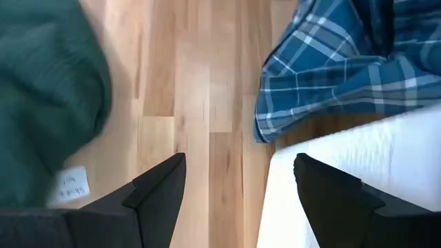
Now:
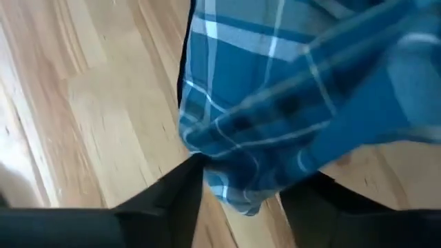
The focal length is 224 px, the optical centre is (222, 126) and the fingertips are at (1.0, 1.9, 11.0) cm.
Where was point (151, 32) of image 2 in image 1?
[242, 29]
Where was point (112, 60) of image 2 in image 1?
[212, 32]
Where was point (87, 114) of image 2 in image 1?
[184, 56]
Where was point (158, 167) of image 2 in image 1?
[215, 105]
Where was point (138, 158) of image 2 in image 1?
[205, 96]
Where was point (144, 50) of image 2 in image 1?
[233, 36]
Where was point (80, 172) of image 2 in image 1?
[166, 87]
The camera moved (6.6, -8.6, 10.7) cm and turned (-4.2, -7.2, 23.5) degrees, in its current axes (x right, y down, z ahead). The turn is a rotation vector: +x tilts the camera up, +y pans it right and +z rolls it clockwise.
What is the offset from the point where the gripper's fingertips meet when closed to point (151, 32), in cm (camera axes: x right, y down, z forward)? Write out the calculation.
Same point in image 1: (242, 29)
Lens distortion: small
With the camera's turn undone = (242, 29) rotated by (4.2, 7.2, -23.5) degrees = (225, 3)
Parallax in x = 225 − 151 = 74 px
Pixels from centre = 225 − 222 = 3 px
Depth = (focal length × move right − pixels from centre × move ahead) / parallax = (224 × 6.6 − 3 × 10.7) / 74 = (1478.4 − 32.1) / 74 = 1446.3 / 74 = 19.5 cm
Right of the camera = (x − centre x) × depth / focal length = (151 − 222) × 19.5 / 224 = -6.2 cm
Down from the camera = (y − centre y) × depth / focal length = (32 − 126) × 19.5 / 224 = -8.2 cm
Offset = (right, down, depth) − fingertips = (-6.2, -8.2, 19.5) − (1.0, 1.9, 11.0) = (-7.2, -10.1, 8.5) cm
Is that point where the fingertips would close? no
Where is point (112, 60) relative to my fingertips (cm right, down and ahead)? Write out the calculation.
Same point in image 1: (212, 32)
Lens distortion: small
With the camera's turn undone = (212, 32) rotated by (4.2, 7.2, -23.5) degrees = (199, 20)
Parallax in x = 199 − 112 = 87 px
Pixels from centre = 199 − 222 = -23 px
Depth = (focal length × move right − pixels from centre × move ahead) / parallax = (224 × 6.6 − (-23) × 10.7) / 87 = (1478.4 − (-246.1)) / 87 = 1724.5 / 87 = 19.8 cm
Right of the camera = (x − centre x) × depth / focal length = (112 − 222) × 19.8 / 224 = -9.7 cm
Down from the camera = (y − centre y) × depth / focal length = (60 − 126) × 19.8 / 224 = -5.8 cm
Offset = (right, down, depth) − fingertips = (-9.7, -5.8, 19.8) − (1.0, 1.9, 11.0) = (-10.7, -7.7, 8.8) cm
Is that point where the fingertips would close? no
